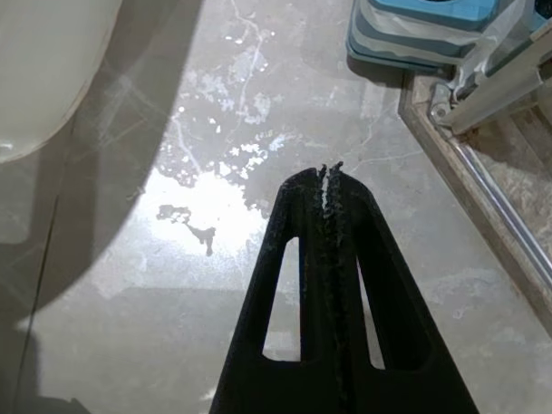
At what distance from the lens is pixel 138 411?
1.921 ft

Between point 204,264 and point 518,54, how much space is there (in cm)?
34.6

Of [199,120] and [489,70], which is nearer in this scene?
[489,70]

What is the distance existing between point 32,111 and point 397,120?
0.359 m

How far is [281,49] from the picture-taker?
61.8 centimetres

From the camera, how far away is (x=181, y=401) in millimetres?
586

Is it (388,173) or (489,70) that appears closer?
(489,70)

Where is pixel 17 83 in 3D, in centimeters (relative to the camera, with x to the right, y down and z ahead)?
(-21.9, -10.4, 49.3)

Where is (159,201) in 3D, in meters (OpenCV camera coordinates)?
(-0.123, -0.005, 0.605)

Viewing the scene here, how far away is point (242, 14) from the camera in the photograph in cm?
62.1

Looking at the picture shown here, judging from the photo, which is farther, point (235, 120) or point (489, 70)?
point (235, 120)

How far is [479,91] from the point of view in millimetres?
478

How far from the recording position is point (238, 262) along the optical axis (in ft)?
1.961

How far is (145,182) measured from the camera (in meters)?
0.607

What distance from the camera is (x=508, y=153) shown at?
0.567 meters

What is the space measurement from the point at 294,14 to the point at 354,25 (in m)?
0.117

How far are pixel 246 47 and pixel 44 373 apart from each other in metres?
0.395

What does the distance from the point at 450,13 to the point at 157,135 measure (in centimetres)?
31.0

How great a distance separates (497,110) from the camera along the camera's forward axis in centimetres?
46.3

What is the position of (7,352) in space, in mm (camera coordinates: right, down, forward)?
(-277, 150, 593)

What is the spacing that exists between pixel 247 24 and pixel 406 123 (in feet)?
0.639
